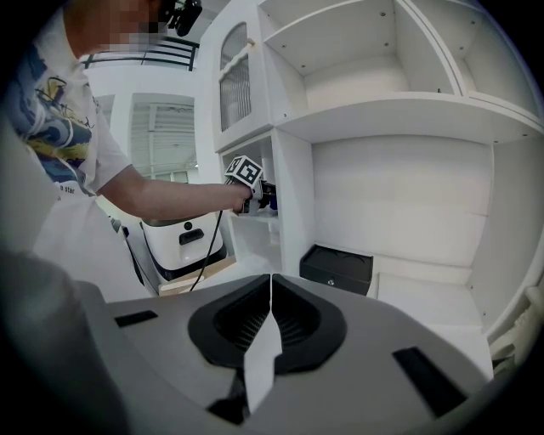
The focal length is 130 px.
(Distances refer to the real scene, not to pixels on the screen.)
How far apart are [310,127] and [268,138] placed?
0.398 ft

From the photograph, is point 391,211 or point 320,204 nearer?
point 391,211

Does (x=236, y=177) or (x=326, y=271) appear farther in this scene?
(x=326, y=271)

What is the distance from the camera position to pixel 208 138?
102.0 centimetres

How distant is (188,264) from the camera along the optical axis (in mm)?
720

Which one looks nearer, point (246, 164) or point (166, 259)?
point (246, 164)

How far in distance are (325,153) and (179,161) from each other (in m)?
4.304

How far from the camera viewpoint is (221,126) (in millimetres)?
410

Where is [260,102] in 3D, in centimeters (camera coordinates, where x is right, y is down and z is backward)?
(-3.3, -29.3, -27.4)

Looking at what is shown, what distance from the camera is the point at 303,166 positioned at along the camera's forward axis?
40.8 centimetres

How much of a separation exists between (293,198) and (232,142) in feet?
0.900

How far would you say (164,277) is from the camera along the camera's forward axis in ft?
2.105

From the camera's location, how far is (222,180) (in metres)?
0.500

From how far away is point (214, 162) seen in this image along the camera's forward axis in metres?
1.037

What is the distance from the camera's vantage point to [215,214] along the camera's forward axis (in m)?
0.902

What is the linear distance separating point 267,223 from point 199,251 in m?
0.513

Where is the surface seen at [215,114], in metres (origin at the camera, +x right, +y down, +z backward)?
(-0.228, -0.396, -0.411)
